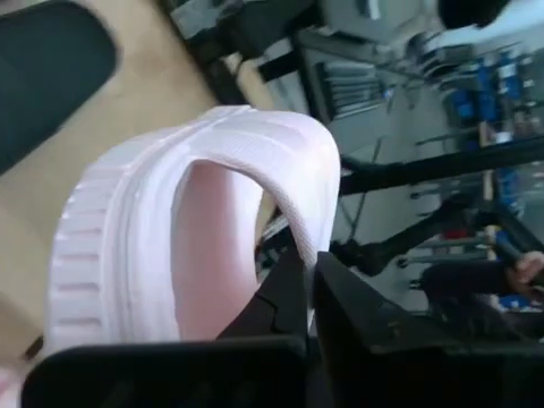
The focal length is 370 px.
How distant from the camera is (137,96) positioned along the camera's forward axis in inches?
22.35

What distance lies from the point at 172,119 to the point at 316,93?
0.45 metres

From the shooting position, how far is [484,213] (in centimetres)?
79.8

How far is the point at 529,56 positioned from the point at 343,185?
4664mm

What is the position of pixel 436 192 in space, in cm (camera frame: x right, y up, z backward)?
(201.5, 14.5, -441.7)

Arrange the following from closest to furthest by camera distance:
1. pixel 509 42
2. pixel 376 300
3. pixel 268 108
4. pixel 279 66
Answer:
pixel 376 300, pixel 268 108, pixel 279 66, pixel 509 42

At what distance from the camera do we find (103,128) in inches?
20.31

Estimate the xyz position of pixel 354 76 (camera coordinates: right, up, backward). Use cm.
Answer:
(24.7, 38.3, -109.6)

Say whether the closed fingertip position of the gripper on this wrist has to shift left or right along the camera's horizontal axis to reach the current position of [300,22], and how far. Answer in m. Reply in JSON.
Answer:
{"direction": "right", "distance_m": 0.058}

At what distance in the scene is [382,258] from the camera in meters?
0.88

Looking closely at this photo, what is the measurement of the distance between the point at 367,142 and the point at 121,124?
812 millimetres

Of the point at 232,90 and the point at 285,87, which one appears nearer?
the point at 232,90

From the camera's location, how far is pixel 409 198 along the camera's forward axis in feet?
14.90

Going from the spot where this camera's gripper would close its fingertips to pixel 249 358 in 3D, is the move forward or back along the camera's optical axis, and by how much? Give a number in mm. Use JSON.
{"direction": "back", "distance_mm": 74}

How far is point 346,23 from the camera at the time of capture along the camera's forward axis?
38.36 inches

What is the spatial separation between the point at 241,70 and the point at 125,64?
257 millimetres

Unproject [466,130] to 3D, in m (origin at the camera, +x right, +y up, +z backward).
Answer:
(2.495, 0.939, -4.624)

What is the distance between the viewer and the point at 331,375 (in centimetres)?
8.3

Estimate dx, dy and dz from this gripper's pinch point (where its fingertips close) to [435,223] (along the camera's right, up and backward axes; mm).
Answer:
(380, -28, -758)

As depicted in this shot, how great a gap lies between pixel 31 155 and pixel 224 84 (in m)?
0.37

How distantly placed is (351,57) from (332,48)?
12.2 centimetres

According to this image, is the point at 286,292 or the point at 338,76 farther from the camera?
the point at 338,76

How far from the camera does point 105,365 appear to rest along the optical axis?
3.6cm

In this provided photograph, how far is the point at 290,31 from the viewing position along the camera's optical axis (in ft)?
2.98

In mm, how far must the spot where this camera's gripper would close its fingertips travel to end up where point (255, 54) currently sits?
618

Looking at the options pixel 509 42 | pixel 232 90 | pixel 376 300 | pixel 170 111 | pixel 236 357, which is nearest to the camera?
pixel 236 357

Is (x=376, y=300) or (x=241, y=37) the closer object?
(x=376, y=300)
